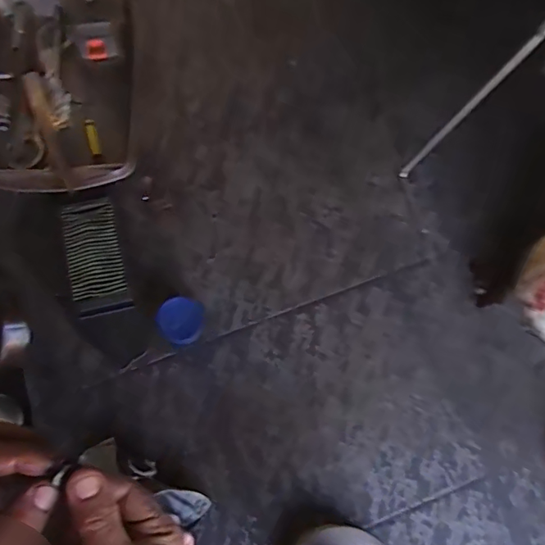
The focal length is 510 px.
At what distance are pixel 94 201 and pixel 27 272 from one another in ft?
0.44

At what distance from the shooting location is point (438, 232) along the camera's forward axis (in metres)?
0.77

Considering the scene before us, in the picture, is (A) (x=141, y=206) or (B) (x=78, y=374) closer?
(B) (x=78, y=374)

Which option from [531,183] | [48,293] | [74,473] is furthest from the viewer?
[531,183]

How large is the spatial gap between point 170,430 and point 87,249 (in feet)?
0.89

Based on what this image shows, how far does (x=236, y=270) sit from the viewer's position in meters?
0.72

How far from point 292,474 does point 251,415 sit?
3.63 inches

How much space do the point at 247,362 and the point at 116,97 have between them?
17.84 inches

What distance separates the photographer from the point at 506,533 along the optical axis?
628 mm

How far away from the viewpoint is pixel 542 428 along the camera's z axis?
2.237 ft

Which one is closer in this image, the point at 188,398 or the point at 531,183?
the point at 188,398

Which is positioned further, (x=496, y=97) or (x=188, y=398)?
(x=496, y=97)

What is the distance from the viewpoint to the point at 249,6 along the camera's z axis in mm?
935

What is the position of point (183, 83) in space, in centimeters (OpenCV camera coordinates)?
(-14.1, -28.7, 80.9)

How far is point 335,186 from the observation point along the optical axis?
78.4 cm

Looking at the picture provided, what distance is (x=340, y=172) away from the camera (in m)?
0.79

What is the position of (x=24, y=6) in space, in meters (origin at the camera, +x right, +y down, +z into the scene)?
(-0.394, -0.416, 0.821)

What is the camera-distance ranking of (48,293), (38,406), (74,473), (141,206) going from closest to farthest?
1. (74,473)
2. (38,406)
3. (48,293)
4. (141,206)

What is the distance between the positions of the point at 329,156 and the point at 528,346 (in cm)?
38.8

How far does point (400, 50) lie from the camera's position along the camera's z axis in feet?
2.77

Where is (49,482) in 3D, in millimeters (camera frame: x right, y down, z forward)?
(-126, 118, 262)

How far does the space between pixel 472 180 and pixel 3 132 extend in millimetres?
717

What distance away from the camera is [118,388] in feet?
2.10
